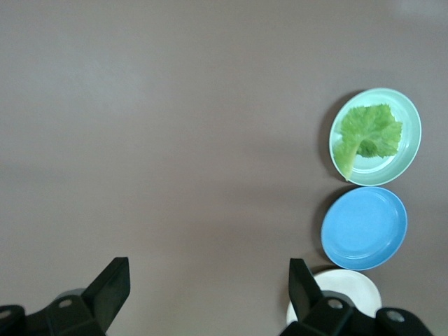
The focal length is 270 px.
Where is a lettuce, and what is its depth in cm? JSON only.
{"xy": [369, 129], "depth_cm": 55.1}
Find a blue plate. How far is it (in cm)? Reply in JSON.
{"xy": [365, 225], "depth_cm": 61.1}
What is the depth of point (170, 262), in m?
0.593
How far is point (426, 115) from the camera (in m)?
0.578
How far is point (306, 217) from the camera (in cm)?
60.2
